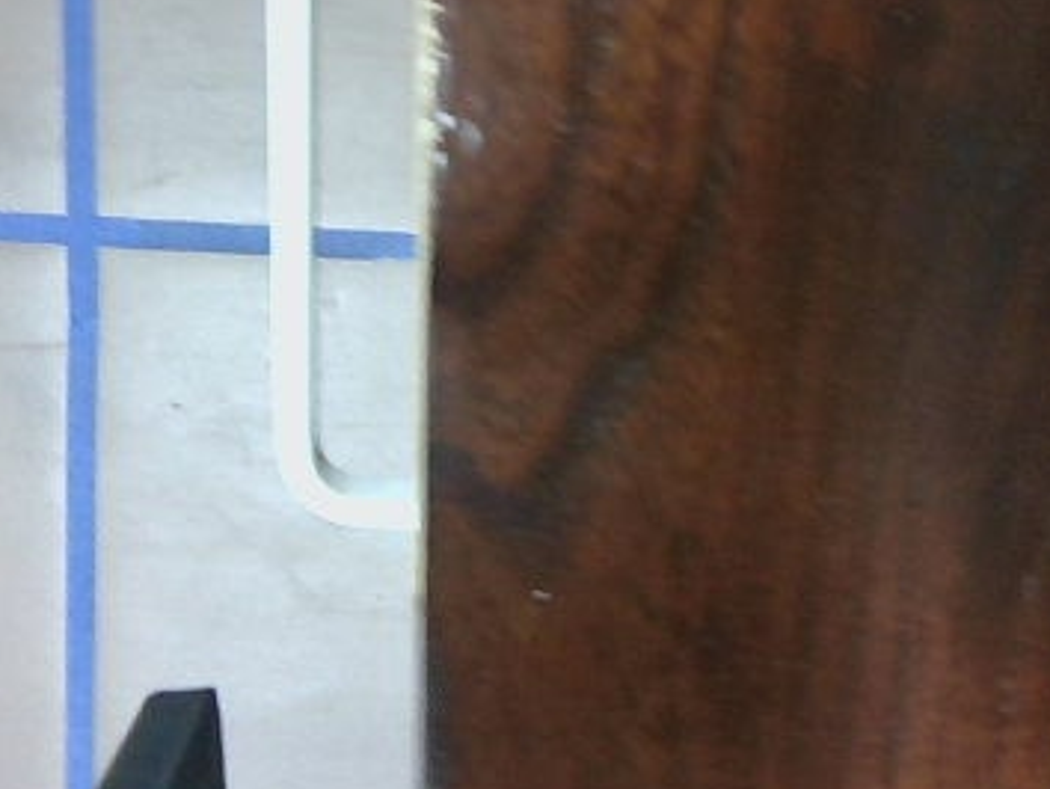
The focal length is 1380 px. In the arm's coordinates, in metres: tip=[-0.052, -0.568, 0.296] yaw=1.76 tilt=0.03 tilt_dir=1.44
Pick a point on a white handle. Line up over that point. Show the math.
White handle: pixel (345, 496)
Going straight down, the gripper lands at: (584, 474)
Gap right in the image ≈ -0.069 m
Gap up in the image ≈ -0.073 m
Image right, in the arm's axes = (cos(yaw), sin(yaw)) = (cos(1.76), sin(1.76)) = (-0.188, 0.982)
Image up, in the arm's axes = (-sin(yaw), cos(yaw)) = (-0.982, -0.188)
Move = gap right × image right + gap up × image up = -0.069 × (-0.188, 0.982) + (-0.073) × (-0.982, -0.188) = (0.085, -0.054) m
New position = tip + move = (-0.052, -0.568) + (0.085, -0.054) = (0.033, -0.622) m
Distance to move = √(0.085² + (-0.054)²) = 0.101 m
Already lined up (within 0.02 m)? 0.101 ≥ 0.02, so no
